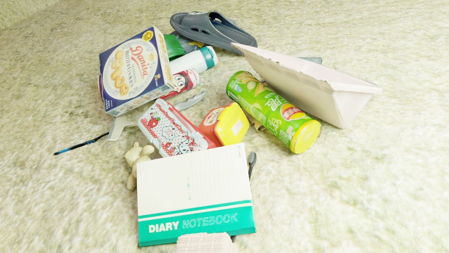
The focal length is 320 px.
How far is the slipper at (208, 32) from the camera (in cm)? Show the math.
Edges: (170, 17), (257, 43)
True size parallel to the image plane ≈ 26.0 cm
Size in pixels = √((257 - 170)² + (43 - 17)²) = 91 px
Depth = focal length × true size / size in pixels = 320 × 26.0 / 91 = 91.4 cm
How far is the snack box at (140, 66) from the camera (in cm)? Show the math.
Edges: (99, 88), (168, 56)
True size parallel to the image plane ≈ 19.1 cm
Size in pixels = √((168 - 99)² + (88 - 56)²) = 76 px
Depth = focal length × true size / size in pixels = 320 × 19.1 / 76 = 80.4 cm
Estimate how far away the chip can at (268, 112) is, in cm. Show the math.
Edges: (228, 81), (313, 142)
True size parallel to the image plane ≈ 21.1 cm
Size in pixels = √((313 - 228)² + (142 - 81)²) = 105 px
Depth = focal length × true size / size in pixels = 320 × 21.1 / 105 = 64.3 cm
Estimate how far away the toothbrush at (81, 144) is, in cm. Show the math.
Edges: (53, 154), (108, 133)
True size parallel to the image plane ≈ 15.2 cm
Size in pixels = √((108 - 53)² + (154 - 133)²) = 59 px
Depth = focal length × true size / size in pixels = 320 × 15.2 / 59 = 82.4 cm
